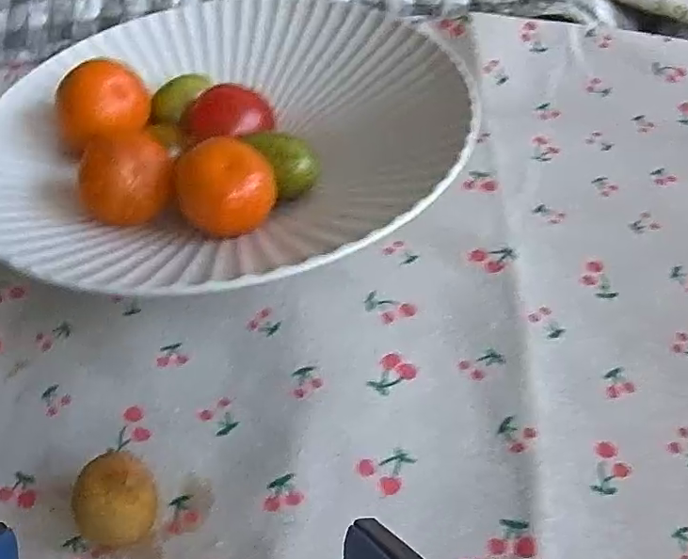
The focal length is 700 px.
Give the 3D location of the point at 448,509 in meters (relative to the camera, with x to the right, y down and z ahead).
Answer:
(0.032, 0.065, 0.195)

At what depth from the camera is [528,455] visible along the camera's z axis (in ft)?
0.679

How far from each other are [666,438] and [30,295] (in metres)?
0.241

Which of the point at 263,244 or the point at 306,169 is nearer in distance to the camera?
the point at 263,244

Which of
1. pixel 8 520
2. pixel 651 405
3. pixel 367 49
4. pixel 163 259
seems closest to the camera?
pixel 8 520

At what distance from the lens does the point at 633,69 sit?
34.0 centimetres

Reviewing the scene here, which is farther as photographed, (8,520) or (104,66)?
(104,66)

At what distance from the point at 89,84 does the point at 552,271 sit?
201mm

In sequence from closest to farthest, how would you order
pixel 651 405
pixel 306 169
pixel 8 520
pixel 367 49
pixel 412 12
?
1. pixel 8 520
2. pixel 651 405
3. pixel 306 169
4. pixel 367 49
5. pixel 412 12

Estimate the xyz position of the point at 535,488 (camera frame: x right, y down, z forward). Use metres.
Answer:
(0.059, 0.060, 0.199)

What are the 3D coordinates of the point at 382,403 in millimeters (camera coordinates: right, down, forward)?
(13, 39, 222)

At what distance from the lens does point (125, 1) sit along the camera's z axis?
38.5cm

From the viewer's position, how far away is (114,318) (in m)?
0.250

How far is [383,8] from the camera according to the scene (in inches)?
14.74

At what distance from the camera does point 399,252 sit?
27.2cm

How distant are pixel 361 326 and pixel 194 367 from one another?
6.0 centimetres

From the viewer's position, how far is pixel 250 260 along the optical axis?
0.740ft

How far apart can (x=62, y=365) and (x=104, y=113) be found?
10.9cm

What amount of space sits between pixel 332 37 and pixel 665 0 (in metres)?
0.204

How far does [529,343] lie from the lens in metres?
0.238

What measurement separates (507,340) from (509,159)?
104mm

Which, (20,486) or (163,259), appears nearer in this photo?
(20,486)

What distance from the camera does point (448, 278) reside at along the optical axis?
26.1 cm
